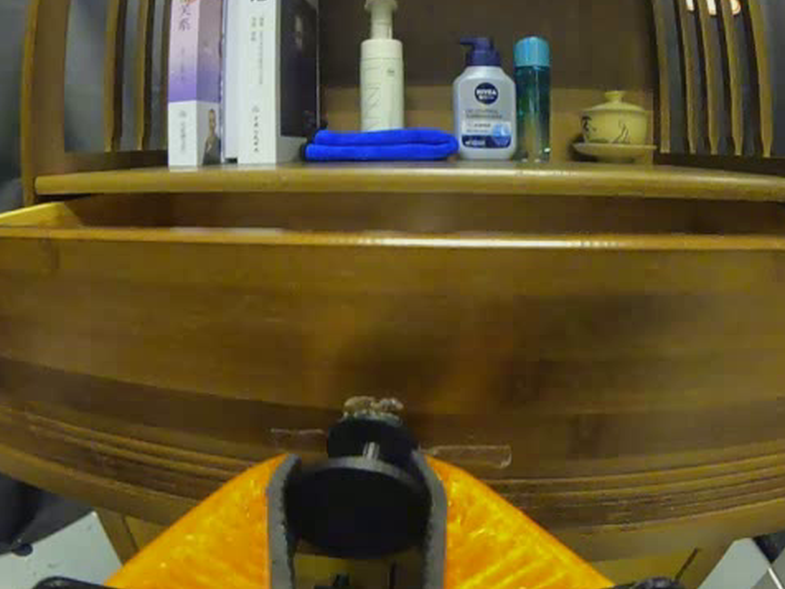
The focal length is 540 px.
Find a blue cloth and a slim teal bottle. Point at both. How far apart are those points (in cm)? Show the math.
Blue cloth: pixel (343, 144), depth ≈ 52.1 cm
Slim teal bottle: pixel (533, 58), depth ≈ 54.1 cm
Gap in the image plane ≈ 23.9 cm
Depth gap = 54.1 - 52.1 = 2.0 cm
Distance = √(gap in the image plane² + depth gap²) = √(23.9² + 2.0²) = 24.0 cm
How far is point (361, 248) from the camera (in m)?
0.141
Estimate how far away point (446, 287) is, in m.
0.142
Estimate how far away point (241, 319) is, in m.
0.152
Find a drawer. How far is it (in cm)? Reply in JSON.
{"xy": [680, 363], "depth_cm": 14.1}
